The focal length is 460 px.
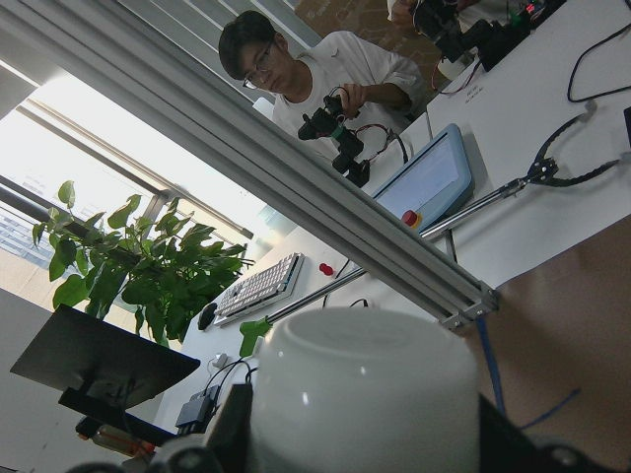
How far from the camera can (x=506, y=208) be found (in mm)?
715

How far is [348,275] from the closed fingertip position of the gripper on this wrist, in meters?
0.714

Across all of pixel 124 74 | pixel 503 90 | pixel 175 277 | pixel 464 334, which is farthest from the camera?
pixel 175 277

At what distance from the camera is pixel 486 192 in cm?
76.9

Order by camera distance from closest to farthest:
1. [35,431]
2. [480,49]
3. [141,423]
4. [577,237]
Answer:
[577,237] → [480,49] → [141,423] → [35,431]

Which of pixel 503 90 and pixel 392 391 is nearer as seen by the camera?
pixel 392 391

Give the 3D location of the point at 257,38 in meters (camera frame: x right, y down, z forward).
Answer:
(-0.188, -0.621, 1.440)

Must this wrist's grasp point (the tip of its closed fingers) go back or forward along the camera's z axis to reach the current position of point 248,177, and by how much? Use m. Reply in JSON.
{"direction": "forward", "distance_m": 0.265}

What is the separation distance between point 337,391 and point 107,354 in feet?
3.408

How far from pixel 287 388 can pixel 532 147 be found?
0.739 meters

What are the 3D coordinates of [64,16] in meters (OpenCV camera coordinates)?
(-0.189, -0.165, 0.341)

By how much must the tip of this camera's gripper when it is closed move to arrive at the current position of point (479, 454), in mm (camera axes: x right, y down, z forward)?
(32, 2, -35)

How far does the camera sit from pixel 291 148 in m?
0.411

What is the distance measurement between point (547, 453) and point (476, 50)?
114.0cm

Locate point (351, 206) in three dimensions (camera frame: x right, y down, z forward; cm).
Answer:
(3.2, -2.9, 43.6)

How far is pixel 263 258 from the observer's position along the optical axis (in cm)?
148.0

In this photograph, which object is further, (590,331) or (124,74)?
(590,331)

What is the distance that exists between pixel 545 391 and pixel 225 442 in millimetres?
404

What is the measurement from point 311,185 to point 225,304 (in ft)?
3.577

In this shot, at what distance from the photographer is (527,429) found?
1.386 feet

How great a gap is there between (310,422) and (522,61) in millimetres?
964

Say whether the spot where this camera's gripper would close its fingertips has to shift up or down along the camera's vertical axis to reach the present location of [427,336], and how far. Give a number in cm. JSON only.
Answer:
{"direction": "up", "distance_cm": 3.0}

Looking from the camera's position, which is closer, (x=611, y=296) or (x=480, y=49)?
(x=611, y=296)

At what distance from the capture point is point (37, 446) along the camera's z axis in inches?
83.43

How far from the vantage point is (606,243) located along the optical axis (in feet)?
1.499

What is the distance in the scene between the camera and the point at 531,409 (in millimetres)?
429

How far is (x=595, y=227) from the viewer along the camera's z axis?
0.569m
